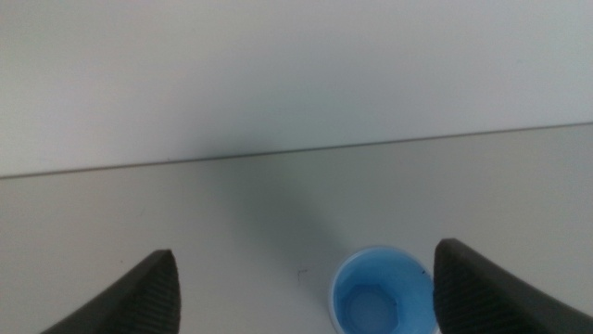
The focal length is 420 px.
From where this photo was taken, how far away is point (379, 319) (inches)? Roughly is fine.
I'd estimate 13 in.
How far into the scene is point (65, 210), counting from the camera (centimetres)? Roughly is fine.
I'd say 38 cm.
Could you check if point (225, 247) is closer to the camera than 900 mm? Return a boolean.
True
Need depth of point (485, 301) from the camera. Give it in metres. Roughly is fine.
Approximately 0.09 m.
